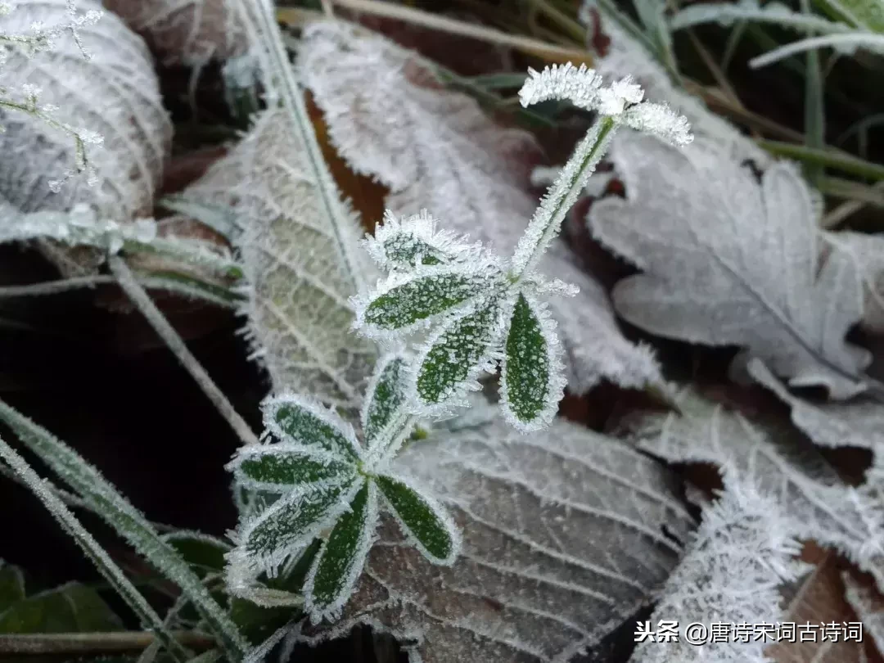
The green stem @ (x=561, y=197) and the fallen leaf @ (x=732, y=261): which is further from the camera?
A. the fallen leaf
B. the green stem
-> A
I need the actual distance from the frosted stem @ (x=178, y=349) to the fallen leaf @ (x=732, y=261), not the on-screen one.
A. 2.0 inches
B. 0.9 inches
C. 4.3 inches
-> C
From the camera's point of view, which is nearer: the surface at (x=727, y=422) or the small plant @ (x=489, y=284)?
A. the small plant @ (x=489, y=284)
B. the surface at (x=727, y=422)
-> A
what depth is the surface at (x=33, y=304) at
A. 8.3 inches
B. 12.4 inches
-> A
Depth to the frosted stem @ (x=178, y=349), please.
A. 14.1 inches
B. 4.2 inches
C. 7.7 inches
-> C
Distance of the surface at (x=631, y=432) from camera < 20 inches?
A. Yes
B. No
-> A
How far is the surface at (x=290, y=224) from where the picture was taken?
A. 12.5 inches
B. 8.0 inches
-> B
